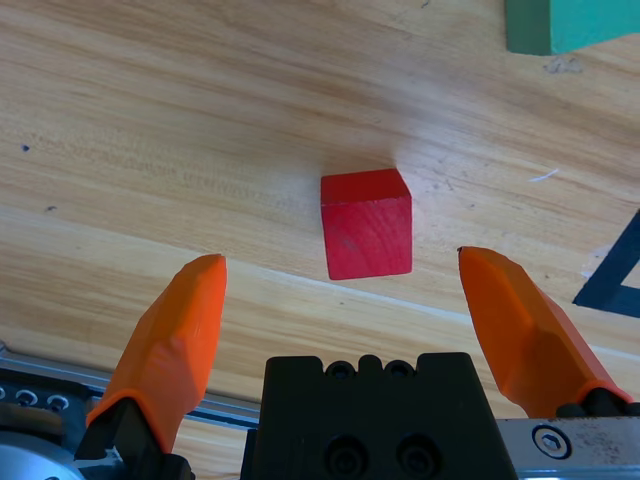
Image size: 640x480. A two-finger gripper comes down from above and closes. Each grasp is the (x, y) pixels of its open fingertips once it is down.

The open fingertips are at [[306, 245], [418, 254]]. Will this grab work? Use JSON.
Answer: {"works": true}

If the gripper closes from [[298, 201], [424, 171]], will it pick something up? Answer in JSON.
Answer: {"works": true}

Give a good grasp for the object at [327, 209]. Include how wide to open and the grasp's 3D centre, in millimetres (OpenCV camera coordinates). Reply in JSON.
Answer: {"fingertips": [[303, 220], [422, 208]], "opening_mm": 62, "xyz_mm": [23, -15, 206]}

